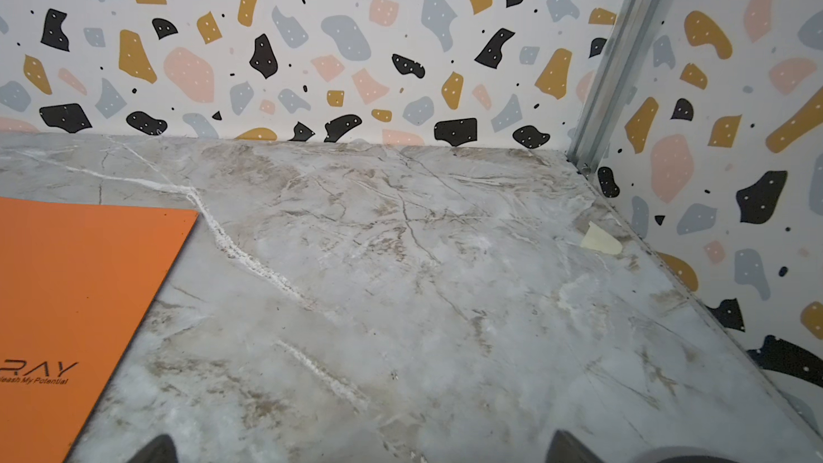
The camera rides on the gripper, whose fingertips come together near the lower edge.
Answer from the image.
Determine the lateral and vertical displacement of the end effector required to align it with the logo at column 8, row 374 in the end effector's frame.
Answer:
196mm to the left and 71mm down
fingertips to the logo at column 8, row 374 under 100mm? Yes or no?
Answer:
no
